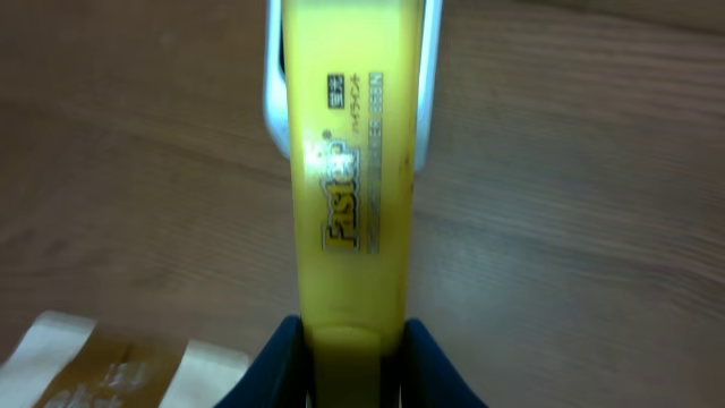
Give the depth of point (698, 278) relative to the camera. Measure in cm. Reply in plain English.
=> Looking through the camera, point (698, 278) is about 20.4 cm away.
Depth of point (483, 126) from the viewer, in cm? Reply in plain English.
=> Point (483, 126) appears at a camera distance of 23.9 cm.
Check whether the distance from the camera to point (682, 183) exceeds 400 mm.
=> no
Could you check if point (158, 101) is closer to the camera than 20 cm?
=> no
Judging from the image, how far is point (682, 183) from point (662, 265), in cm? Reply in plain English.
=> The actual distance between point (682, 183) and point (662, 265) is close to 5.2 cm.
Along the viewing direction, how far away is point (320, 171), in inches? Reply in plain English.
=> Point (320, 171) lies at roughly 2.7 in from the camera.
